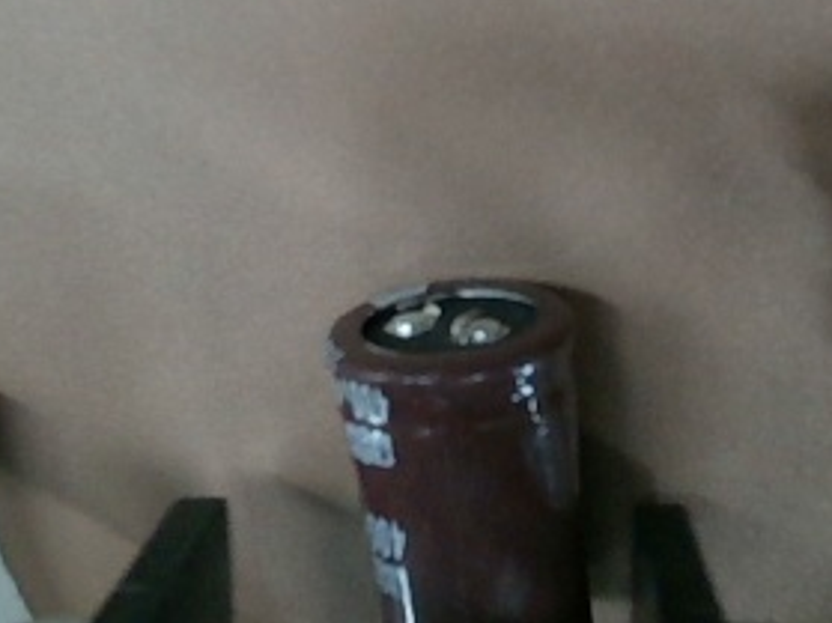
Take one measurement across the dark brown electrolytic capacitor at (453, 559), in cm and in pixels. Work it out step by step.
Physical span ~ 2.4 cm
Endpoints: (374, 565), (579, 550)
Span in the image = sqrt((579 - 374)**2 + (565 - 550)**2) = 206 px
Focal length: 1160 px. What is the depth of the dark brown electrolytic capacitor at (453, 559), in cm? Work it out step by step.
Depth = focal length * physical span / span in the image = 1160 * 2.4 / 206 = 13.5 cm
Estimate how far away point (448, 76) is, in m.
0.146
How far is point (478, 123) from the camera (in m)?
0.147
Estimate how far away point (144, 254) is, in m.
0.156
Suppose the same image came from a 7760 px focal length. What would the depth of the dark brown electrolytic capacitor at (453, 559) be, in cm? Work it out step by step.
Depth = focal length * physical span / span in the image = 7760 * 2.4 / 206 = 90.4 cm
